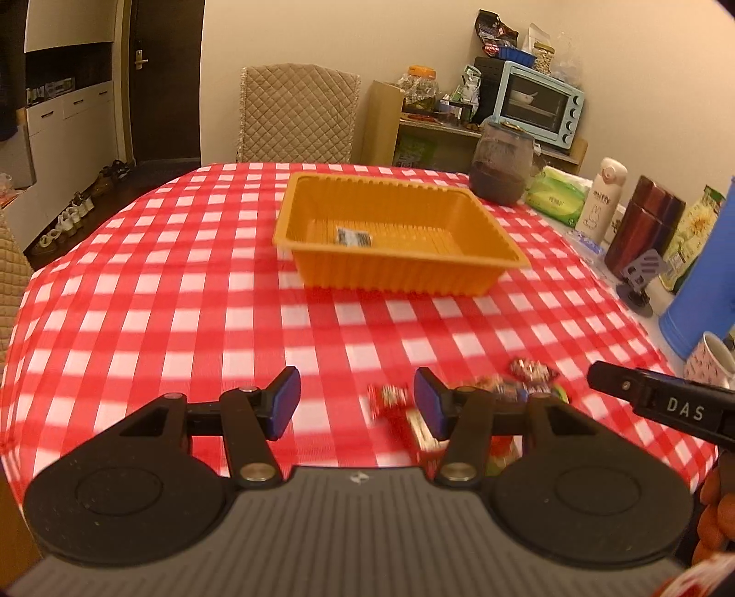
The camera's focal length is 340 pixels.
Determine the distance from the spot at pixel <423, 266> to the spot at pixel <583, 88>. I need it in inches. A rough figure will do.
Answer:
59 in
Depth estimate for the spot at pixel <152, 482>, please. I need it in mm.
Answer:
49 mm
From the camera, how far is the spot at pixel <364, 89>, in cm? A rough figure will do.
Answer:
128 cm
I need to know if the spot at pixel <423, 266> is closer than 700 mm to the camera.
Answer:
Yes
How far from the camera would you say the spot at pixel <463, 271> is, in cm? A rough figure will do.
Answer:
35 cm
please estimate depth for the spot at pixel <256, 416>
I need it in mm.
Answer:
83 mm
